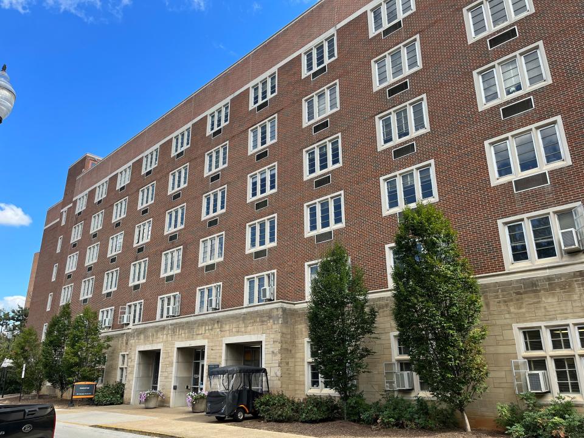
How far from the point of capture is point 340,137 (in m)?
23.9

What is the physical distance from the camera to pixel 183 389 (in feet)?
87.5

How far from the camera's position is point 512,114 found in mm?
17688

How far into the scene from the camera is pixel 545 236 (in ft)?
52.0

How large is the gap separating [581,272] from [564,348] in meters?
2.41

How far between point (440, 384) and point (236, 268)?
1560cm

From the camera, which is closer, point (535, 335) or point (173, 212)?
point (535, 335)

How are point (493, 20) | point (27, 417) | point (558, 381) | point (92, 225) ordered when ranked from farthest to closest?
point (92, 225) > point (493, 20) > point (558, 381) > point (27, 417)

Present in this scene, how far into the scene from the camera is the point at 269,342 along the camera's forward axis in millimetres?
21297

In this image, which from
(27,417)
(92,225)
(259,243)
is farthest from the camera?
(92,225)

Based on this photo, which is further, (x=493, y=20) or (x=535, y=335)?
(x=493, y=20)

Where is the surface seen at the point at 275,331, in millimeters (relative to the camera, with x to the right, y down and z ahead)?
(-763, 5145, 21266)

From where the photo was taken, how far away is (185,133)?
120ft

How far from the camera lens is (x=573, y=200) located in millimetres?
15422

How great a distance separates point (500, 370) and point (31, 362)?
36.9m

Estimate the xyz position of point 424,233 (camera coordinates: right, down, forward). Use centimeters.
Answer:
(442, 50, 1557)

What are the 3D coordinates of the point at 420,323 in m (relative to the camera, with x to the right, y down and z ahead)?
(4.05, 3.32, 14.75)

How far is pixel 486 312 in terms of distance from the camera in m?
16.2

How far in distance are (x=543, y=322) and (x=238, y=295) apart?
16.3 m

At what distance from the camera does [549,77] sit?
673 inches

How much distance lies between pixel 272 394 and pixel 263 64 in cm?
2077

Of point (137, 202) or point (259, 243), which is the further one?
point (137, 202)

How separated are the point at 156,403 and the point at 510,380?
740 inches
